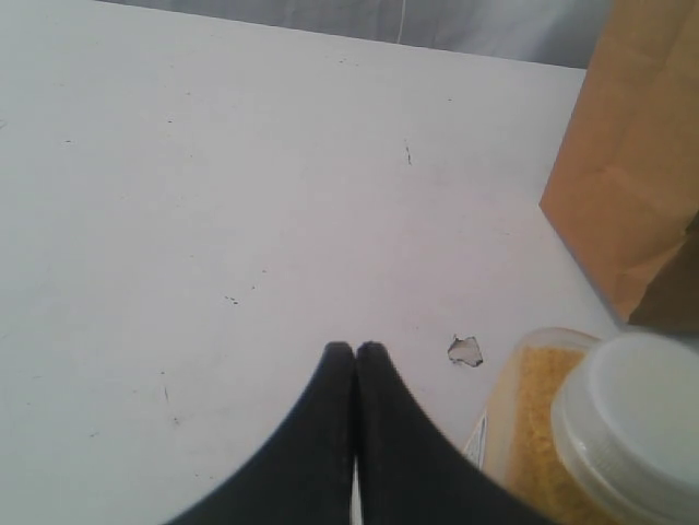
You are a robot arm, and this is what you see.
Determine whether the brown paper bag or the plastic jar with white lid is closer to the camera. Of the brown paper bag and the plastic jar with white lid, the camera is closer to the plastic jar with white lid.
